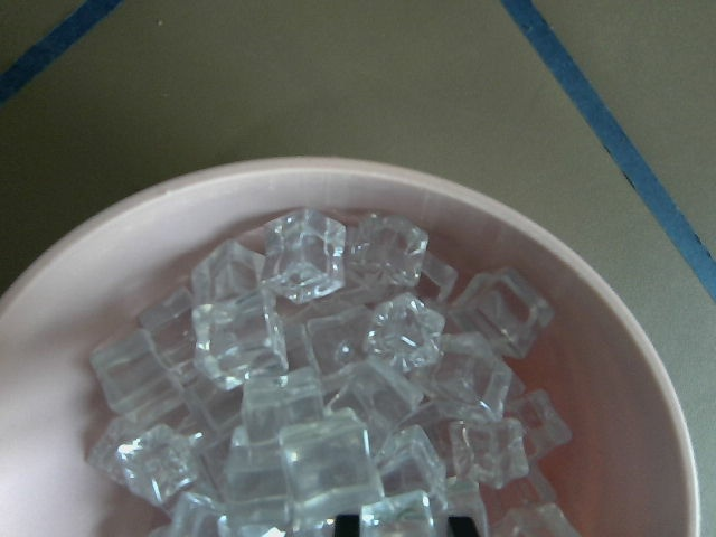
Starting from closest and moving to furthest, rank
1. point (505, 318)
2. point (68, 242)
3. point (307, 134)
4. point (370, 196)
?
point (68, 242) < point (370, 196) < point (505, 318) < point (307, 134)

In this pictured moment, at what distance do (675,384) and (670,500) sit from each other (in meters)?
0.11

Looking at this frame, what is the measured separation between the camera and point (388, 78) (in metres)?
0.21

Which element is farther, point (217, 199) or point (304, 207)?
point (304, 207)

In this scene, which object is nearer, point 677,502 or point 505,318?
point 677,502

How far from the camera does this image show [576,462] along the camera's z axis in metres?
0.18

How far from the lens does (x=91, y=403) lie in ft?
0.59

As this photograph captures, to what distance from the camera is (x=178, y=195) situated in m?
0.12

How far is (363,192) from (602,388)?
93 millimetres

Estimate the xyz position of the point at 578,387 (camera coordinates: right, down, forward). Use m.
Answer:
(0.072, 0.040, 0.169)

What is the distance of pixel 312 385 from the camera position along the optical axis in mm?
164

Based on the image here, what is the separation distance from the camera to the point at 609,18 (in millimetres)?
213

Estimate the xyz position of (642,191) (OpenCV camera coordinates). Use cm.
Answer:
(12.2, -3.2, 22.2)

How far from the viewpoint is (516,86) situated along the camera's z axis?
0.22 meters

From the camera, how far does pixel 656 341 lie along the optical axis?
23.0 cm

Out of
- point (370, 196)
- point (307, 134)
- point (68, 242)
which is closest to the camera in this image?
point (68, 242)

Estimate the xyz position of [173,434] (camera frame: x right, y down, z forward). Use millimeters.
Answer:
(-64, 58, 180)

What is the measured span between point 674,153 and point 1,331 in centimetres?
25.0

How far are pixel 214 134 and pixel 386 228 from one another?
0.10 metres

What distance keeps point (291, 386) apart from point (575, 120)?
0.16 meters

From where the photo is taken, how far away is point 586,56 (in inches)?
8.47

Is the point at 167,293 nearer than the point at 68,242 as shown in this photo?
No

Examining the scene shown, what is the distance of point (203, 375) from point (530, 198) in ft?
0.49
